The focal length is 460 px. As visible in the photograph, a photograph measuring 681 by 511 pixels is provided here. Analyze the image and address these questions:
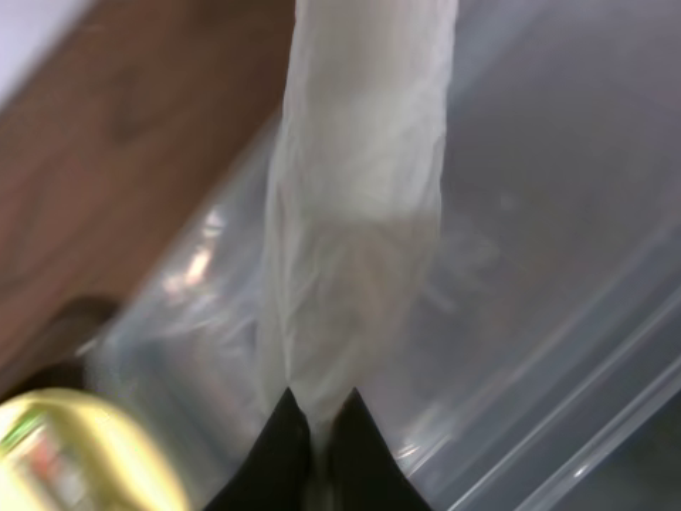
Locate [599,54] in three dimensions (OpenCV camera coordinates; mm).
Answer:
(124, -96, 226)

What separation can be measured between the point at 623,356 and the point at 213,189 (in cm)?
22.6

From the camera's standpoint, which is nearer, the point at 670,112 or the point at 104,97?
the point at 670,112

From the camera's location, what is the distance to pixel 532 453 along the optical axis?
21.8 centimetres

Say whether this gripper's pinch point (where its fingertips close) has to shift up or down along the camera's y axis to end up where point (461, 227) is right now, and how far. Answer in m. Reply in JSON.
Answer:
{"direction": "up", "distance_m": 0.048}

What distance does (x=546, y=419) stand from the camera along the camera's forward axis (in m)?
0.22

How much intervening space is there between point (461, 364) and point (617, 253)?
0.286ft

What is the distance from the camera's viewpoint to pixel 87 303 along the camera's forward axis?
27.9 cm

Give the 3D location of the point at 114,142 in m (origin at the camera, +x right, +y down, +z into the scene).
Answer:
(-0.146, -0.073, 0.288)

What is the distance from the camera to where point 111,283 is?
0.908ft

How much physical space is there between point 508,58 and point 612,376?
0.16 metres

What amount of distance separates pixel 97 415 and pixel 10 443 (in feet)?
0.24

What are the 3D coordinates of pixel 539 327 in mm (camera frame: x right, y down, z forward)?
(93, 34, 221)

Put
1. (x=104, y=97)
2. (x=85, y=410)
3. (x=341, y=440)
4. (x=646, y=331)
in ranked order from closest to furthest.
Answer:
1. (x=341, y=440)
2. (x=646, y=331)
3. (x=85, y=410)
4. (x=104, y=97)

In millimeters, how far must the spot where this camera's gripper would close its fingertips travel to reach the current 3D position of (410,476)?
157

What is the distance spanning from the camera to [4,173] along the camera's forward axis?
305mm

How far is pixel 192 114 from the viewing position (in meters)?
0.28

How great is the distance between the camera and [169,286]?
268mm

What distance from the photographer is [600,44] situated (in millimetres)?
226

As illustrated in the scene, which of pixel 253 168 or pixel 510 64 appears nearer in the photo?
pixel 510 64

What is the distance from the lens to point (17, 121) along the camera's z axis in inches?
12.07

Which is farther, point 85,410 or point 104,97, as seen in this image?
point 104,97

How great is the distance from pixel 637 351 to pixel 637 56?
0.450 feet

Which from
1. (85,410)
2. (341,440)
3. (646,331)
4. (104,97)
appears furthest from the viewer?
(104,97)

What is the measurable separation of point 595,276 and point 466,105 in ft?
0.33

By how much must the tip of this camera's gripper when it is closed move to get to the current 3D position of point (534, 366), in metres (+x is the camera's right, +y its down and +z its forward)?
(0.096, 0.018, 0.126)

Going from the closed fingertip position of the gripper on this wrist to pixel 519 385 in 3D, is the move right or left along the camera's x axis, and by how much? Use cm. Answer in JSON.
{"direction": "right", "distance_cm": 9.0}
